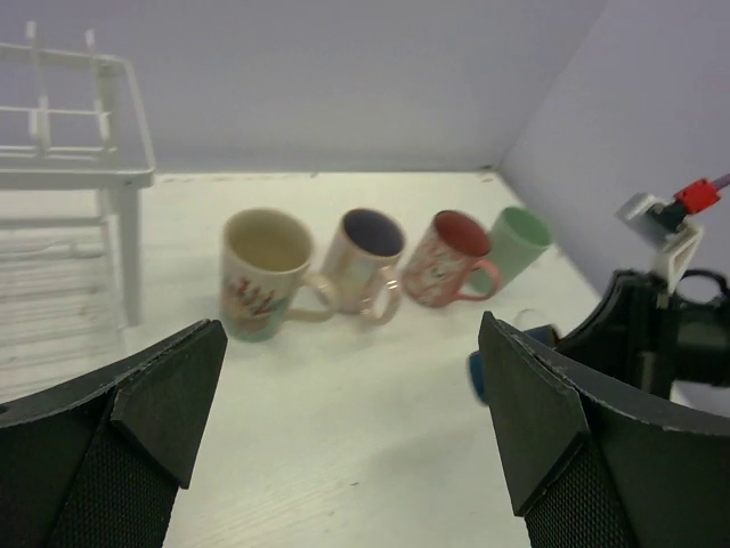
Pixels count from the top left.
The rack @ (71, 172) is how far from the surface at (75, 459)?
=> Approx. 26.1 cm
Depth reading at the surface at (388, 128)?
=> Approx. 80.9 cm
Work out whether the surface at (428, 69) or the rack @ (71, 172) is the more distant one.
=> The surface at (428, 69)
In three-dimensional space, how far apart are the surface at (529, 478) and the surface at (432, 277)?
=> Approx. 51.4 cm
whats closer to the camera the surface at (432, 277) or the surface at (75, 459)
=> The surface at (75, 459)
